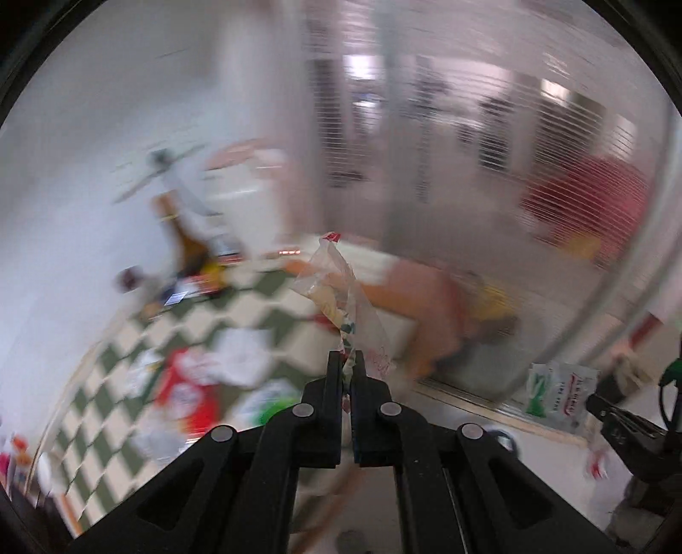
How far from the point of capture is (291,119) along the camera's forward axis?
1.612ft

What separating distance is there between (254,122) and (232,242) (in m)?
0.291

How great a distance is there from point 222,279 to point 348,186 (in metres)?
0.366

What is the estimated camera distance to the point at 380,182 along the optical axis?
55.8 cm

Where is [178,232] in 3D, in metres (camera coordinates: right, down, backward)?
(-0.294, -0.101, -0.391)

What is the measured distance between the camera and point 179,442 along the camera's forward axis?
0.294 m

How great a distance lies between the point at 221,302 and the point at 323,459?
0.488 m

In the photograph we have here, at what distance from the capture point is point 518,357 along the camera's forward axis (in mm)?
694

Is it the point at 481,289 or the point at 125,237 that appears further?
the point at 481,289

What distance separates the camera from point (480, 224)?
1.633ft

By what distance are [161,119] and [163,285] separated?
412 millimetres

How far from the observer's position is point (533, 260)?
468 mm

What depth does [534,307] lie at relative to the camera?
1.775 ft

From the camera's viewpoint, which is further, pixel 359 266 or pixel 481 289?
pixel 481 289

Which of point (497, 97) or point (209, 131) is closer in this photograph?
point (497, 97)

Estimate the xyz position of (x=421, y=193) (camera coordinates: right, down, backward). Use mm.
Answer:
(173, -211, -529)

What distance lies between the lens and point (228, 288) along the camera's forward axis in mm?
514

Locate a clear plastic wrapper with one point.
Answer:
(341, 289)
